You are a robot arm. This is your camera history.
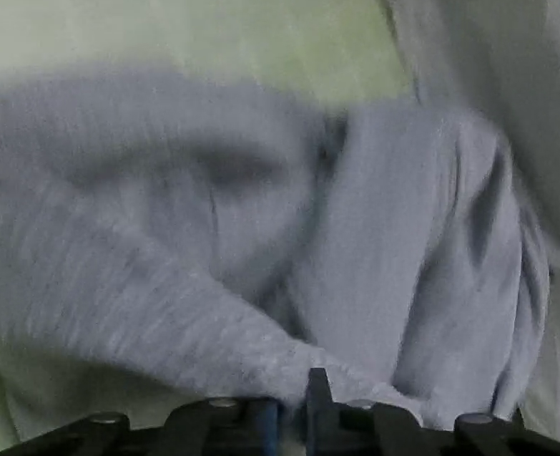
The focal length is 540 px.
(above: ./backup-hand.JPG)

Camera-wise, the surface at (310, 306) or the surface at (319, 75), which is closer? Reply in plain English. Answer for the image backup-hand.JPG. I'd say the surface at (310, 306).
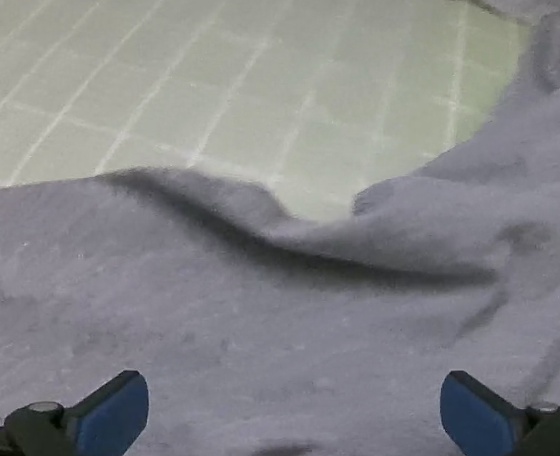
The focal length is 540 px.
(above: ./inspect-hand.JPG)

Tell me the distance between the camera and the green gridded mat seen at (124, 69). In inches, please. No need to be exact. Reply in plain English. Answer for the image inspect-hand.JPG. Maybe 11 inches.
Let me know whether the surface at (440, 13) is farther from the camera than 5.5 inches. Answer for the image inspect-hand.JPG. Yes.
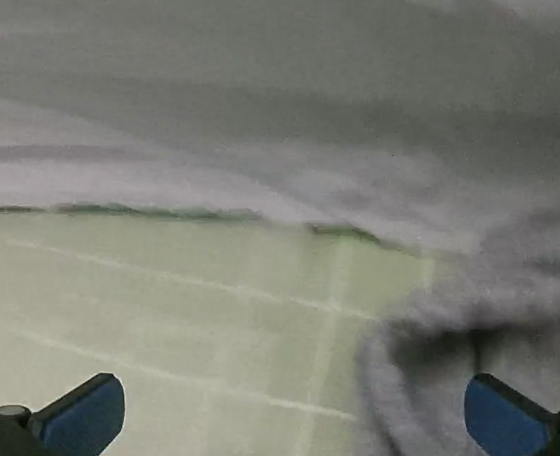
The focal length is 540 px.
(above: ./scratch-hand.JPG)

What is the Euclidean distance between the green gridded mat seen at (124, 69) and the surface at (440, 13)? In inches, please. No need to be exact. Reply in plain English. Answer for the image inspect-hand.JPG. Looks like 9 inches.
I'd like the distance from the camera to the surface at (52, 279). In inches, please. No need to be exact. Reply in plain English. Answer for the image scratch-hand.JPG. Roughly 9 inches.
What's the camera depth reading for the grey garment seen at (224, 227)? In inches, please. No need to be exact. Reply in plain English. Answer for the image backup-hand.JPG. The camera is 8 inches from the grey garment seen at (224, 227).
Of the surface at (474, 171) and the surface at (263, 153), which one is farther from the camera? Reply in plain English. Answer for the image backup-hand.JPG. It would be the surface at (474, 171).
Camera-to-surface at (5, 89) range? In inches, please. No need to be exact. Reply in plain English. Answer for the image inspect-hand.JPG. It's about 10 inches away.
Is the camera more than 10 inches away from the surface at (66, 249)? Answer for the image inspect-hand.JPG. No.
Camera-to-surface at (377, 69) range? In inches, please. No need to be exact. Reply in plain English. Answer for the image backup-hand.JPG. Roughly 15 inches from the viewpoint.
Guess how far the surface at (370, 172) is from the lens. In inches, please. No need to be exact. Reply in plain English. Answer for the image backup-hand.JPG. The camera is 9 inches from the surface at (370, 172).
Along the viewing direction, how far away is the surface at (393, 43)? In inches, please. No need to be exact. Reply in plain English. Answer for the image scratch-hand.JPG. The surface at (393, 43) sits about 7 inches away.
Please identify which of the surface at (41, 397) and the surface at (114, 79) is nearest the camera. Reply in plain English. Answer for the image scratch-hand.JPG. The surface at (41, 397) is nearer.
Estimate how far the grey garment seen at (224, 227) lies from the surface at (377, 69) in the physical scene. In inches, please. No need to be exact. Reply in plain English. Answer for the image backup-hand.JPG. The distance is about 9 inches.
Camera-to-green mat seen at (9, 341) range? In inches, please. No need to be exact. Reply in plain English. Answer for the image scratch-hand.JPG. Its depth is about 8 inches.
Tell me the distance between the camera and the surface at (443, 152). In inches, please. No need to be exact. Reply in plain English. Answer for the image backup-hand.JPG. About 9 inches.
